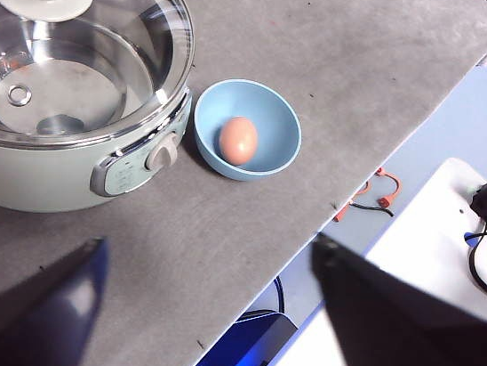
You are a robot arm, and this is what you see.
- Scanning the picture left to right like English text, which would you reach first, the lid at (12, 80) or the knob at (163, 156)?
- The lid
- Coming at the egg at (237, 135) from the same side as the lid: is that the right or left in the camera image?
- Left
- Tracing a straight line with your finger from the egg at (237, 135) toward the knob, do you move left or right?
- Left
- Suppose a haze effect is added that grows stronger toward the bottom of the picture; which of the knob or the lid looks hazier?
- The knob
